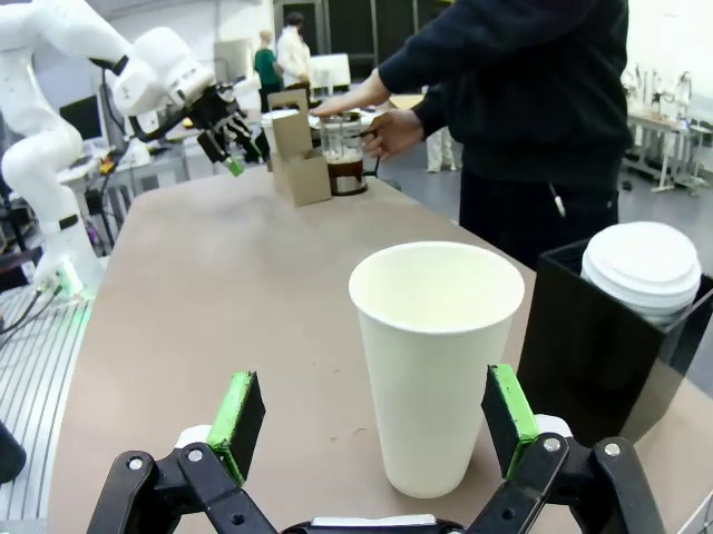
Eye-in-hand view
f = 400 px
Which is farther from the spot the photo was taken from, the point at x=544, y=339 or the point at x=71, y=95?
the point at x=71, y=95
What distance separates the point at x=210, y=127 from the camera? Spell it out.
sixty-eight centimetres
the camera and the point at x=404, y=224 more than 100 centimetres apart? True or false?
false
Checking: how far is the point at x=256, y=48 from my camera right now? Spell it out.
five hundred twenty-six centimetres
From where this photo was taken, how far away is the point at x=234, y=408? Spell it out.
eleven centimetres
